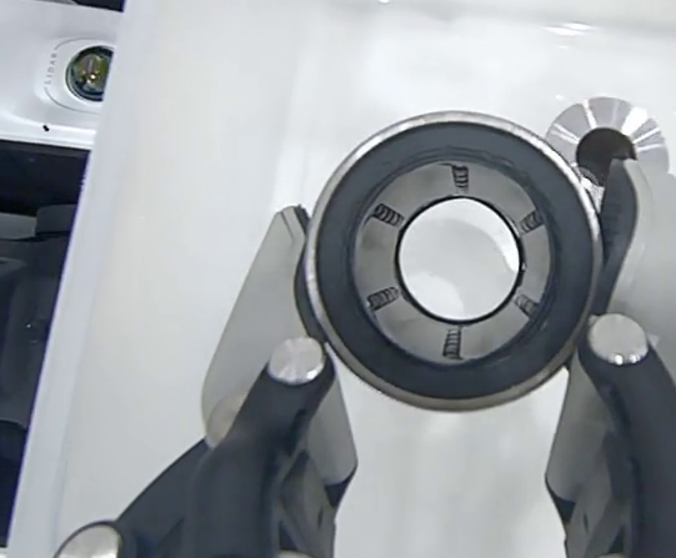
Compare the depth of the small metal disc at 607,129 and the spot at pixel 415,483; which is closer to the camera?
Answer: small metal disc at 607,129
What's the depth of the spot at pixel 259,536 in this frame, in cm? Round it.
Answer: 7
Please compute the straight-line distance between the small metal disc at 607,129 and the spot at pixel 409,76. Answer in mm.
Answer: 91
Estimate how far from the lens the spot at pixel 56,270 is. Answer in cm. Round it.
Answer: 61
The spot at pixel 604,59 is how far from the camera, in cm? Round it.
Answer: 21
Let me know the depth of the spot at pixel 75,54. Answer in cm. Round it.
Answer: 50
